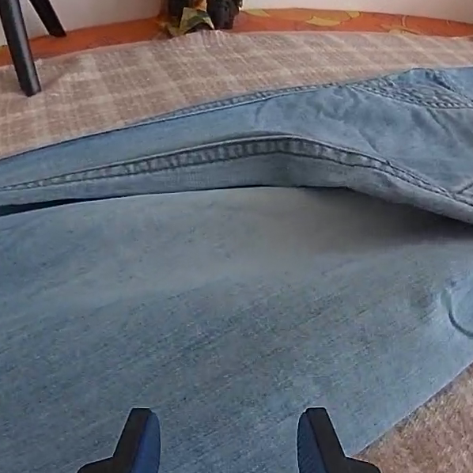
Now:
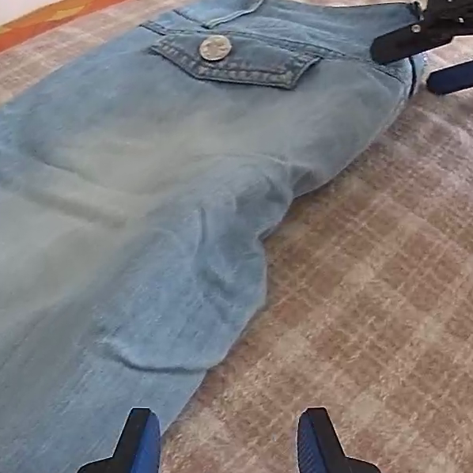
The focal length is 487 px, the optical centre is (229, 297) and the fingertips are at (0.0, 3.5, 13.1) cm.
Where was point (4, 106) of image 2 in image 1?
[295, 80]
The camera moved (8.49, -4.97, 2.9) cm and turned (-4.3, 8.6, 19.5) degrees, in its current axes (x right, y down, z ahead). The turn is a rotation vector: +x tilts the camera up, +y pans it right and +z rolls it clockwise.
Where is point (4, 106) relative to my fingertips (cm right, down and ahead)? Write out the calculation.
Match in image 1: (295, 80)
Lens distortion: too large to triangulate
Depth ≈ 26.3 cm
Right of the camera ≈ -14.0 cm
Down from the camera ≈ -11.9 cm
From the fingertips = (right, down, depth) - fingertips = (-14.0, -11.9, 26.3) - (0.0, 3.5, 13.1) = (-14.0, -15.4, 13.2) cm
Is that point where the fingertips would close? no
